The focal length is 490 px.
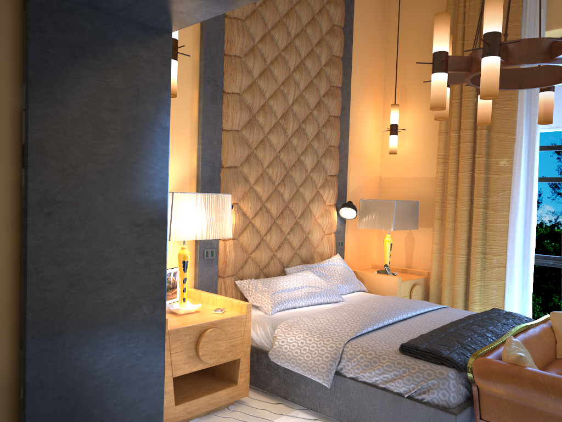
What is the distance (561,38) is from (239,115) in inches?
90.4

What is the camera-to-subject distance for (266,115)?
4117 mm

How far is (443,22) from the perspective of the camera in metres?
2.72

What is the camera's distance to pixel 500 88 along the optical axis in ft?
10.1

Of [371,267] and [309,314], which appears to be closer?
[309,314]

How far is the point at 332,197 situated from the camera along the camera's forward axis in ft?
15.9

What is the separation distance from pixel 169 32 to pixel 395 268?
3.98 meters

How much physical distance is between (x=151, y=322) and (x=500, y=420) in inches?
71.8

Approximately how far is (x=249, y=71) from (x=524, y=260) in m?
3.00

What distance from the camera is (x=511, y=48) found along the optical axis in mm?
2534

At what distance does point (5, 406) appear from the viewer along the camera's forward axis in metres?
1.73

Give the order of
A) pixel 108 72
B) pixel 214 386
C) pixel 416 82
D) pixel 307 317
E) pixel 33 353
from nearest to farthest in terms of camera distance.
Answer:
pixel 33 353 < pixel 108 72 < pixel 214 386 < pixel 307 317 < pixel 416 82

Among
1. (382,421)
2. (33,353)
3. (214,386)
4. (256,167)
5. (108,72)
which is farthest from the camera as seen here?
(256,167)

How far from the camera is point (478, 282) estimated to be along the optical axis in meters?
4.65

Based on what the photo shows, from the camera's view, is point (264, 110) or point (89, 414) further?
point (264, 110)

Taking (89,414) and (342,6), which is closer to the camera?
(89,414)

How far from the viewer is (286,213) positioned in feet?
14.4

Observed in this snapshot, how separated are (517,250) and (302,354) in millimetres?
2504

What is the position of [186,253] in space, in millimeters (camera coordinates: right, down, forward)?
(-627, 210, 3222)

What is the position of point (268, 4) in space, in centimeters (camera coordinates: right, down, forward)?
(-10, -181, 408)

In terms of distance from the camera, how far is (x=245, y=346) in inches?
129

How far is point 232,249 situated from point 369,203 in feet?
5.50

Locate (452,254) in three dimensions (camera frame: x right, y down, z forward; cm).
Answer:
(170, 33, 484)
